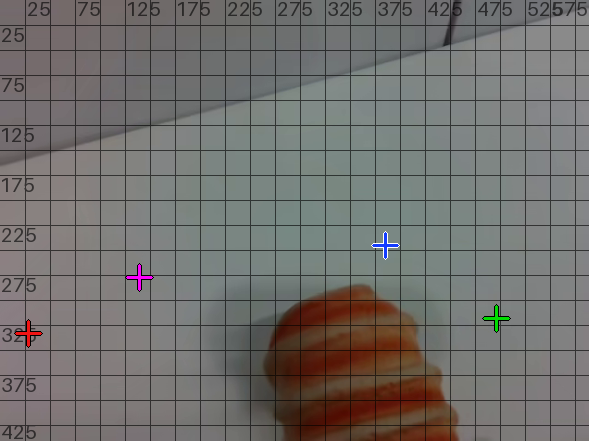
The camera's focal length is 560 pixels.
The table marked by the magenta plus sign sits twenty-six centimetres from the camera.
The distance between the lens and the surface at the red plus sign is twenty-five centimetres.
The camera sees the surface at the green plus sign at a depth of twenty-four centimetres.
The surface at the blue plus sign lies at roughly twenty-six centimetres from the camera.
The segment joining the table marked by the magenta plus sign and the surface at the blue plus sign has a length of twelve centimetres.
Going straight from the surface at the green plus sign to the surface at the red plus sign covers twenty-one centimetres.
